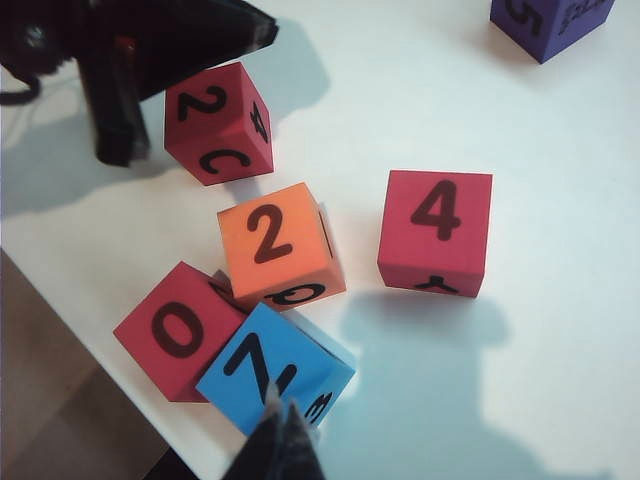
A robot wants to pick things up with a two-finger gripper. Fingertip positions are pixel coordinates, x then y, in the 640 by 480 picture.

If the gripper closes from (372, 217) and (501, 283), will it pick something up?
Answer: Yes

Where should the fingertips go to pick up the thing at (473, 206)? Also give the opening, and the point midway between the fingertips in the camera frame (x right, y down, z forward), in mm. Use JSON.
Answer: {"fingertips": [[368, 233], [506, 245]], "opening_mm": 72, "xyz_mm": [59, 1, 246]}

